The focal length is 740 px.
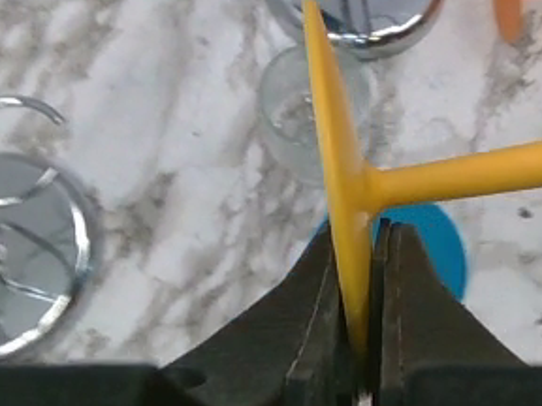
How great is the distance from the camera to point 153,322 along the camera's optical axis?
530 mm

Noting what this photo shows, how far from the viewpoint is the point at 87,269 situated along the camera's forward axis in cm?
52.6

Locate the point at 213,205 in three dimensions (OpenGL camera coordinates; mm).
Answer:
(-39, -1, -547)

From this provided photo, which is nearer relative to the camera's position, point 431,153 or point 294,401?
point 294,401

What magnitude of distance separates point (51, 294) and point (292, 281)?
440mm

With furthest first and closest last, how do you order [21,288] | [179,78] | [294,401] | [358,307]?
[179,78] → [21,288] → [358,307] → [294,401]

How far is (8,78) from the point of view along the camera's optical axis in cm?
57.9

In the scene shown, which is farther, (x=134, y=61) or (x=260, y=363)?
(x=134, y=61)

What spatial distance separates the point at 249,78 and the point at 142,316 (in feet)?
0.620

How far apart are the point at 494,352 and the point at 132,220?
18.99 inches

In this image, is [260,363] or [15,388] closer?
[15,388]

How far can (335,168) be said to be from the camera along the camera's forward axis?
0.112m

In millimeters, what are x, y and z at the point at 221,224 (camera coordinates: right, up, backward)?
(-34, -15, -543)

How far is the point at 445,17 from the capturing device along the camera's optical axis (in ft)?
1.868

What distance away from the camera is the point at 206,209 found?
546mm

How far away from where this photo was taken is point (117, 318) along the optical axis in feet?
1.748

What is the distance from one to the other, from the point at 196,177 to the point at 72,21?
15.9 cm

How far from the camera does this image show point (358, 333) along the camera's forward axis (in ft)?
0.361

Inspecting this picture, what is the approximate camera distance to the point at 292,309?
98mm

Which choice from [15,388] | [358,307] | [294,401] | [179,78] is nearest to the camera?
[15,388]

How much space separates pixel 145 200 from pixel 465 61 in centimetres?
26.3

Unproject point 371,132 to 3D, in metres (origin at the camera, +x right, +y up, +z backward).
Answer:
(0.076, 0.053, -0.551)

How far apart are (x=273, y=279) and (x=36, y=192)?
171mm
